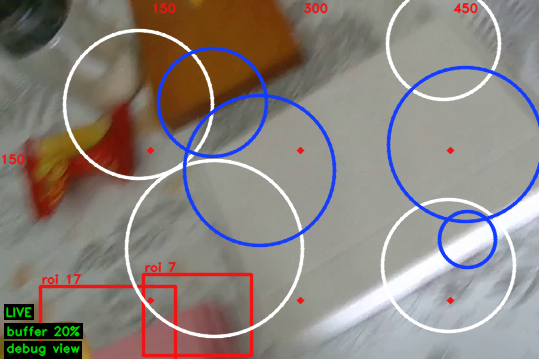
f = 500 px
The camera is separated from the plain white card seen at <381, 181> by 0.286 m.
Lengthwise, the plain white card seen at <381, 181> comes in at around 0.191 m.
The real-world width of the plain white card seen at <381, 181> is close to 0.134 m.
